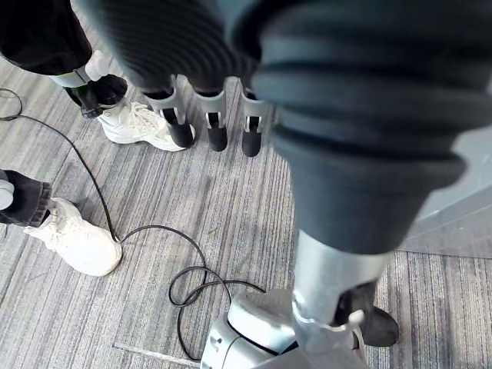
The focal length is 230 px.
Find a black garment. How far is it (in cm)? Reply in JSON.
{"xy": [28, 209], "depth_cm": 42.5}
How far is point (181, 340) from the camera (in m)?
0.47
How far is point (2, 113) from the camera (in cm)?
77.7
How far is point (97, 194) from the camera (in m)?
0.61
